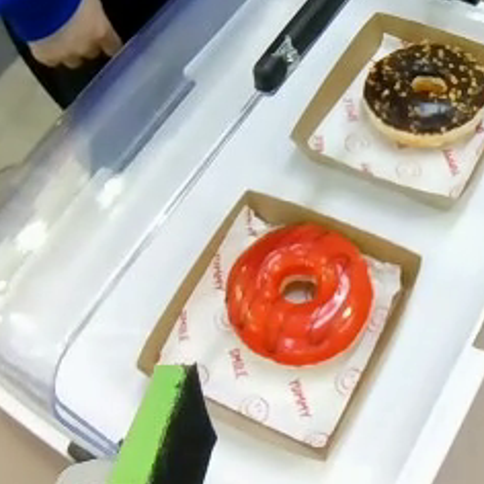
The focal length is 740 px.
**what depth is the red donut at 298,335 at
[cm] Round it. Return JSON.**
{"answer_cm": 43}

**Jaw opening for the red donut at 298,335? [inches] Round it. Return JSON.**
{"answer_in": 3}

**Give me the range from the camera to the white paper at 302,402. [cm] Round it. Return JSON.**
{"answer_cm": 44}

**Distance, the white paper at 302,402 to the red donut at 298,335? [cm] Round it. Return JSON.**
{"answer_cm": 5}

